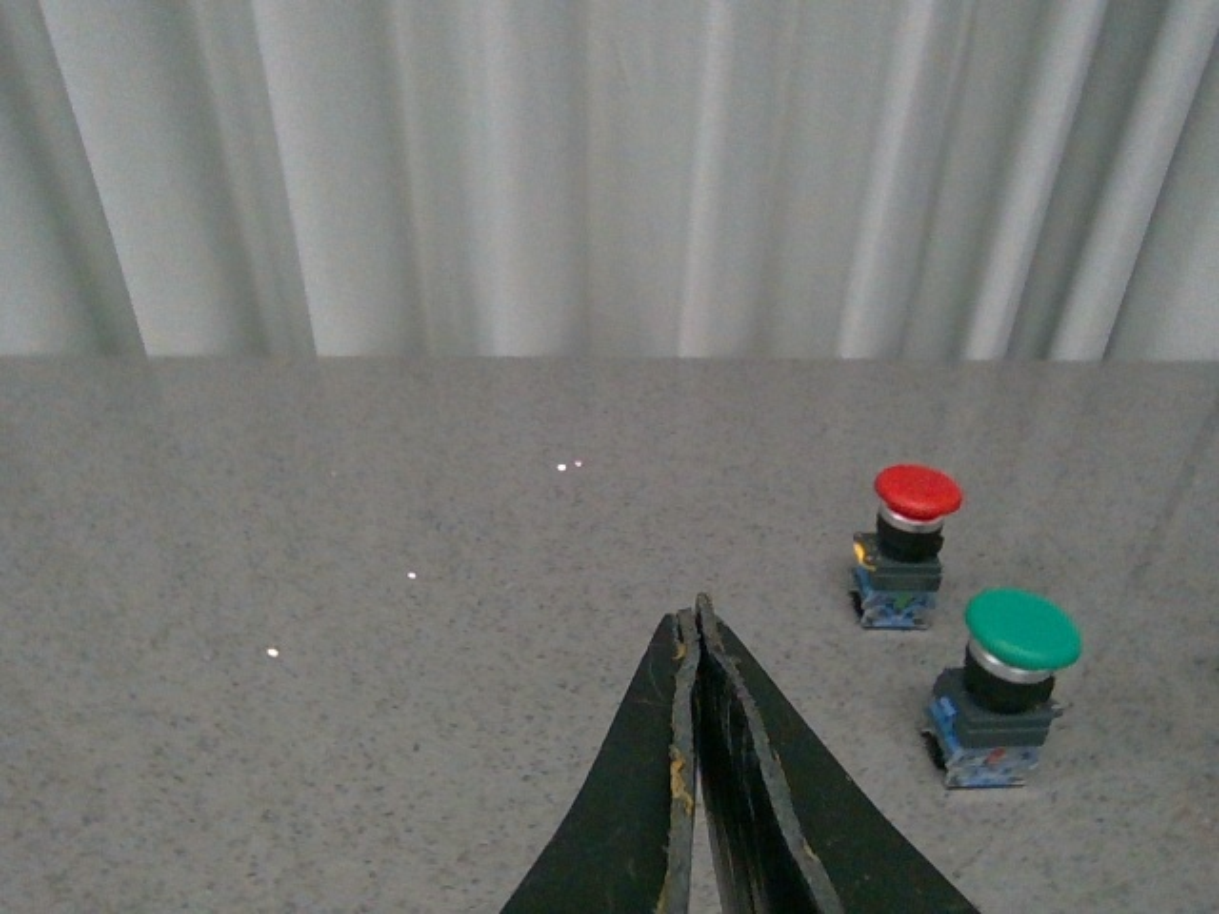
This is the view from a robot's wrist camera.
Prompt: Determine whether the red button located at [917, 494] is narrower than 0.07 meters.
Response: Yes.

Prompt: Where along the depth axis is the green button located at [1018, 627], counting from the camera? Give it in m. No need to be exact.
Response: 0.26 meters.

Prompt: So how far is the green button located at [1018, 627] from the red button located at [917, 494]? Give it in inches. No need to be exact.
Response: 3 inches.

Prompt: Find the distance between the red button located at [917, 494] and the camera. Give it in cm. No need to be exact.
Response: 34 centimeters.

